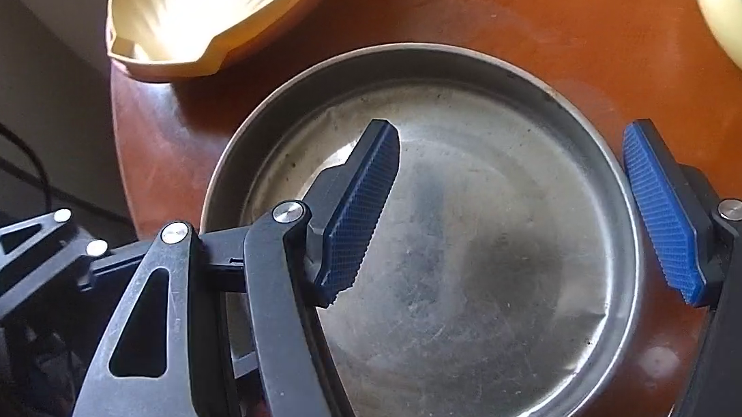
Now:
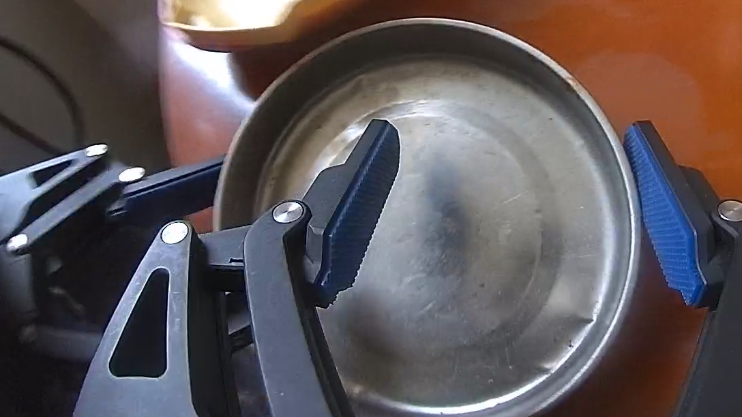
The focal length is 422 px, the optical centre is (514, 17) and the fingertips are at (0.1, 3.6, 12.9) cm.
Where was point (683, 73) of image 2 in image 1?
[610, 99]
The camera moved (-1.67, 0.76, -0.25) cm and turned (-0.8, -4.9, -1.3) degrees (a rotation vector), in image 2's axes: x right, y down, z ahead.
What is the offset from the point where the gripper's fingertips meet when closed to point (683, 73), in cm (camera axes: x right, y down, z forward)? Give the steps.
Same point in image 1: (610, 99)
Lens distortion: too large to triangulate
Depth by eye: about 14.8 cm
Right of the camera: about 6.3 cm
Down from the camera: about 2.1 cm
Offset = (right, down, depth) - fingertips = (6.3, 2.1, 14.8) - (0.1, 3.6, 12.9) = (6.2, -1.5, 1.9) cm
Would the fingertips close on that exact spot? no
